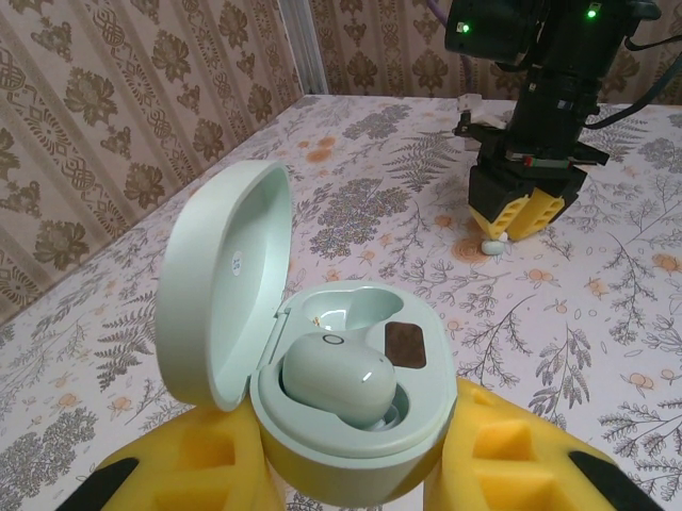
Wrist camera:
Prompt: If I'm looking through this camera, how far away is point (466, 408)?
Response: 0.075 m

Prompt: How far is the charging case located at (368, 442) from me, looking through this camera?
Response: 0.067 m

Prompt: Answer this for the image: the empty socket located at (357, 309) closer to the camera than point (572, 78)? Return a boolean.
Response: true

Prompt: Point (545, 164) — depth?
Response: 0.332 m

Prompt: Range to point (532, 178)?
Response: 0.339 m

Prompt: Please tell me the depth of point (426, 87) as seen from the camera.
Response: 0.766 m

